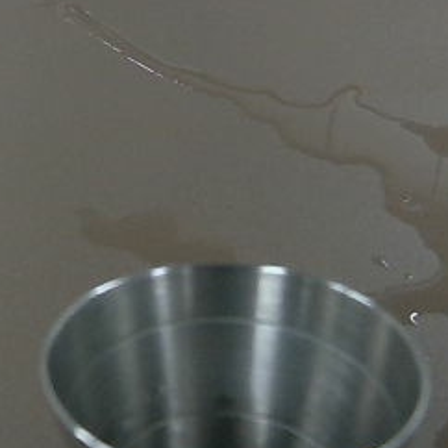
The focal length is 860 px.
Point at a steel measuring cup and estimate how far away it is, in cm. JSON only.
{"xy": [236, 441], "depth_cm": 20.5}
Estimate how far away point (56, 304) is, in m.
0.279
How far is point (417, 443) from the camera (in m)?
0.233
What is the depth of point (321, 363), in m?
0.200
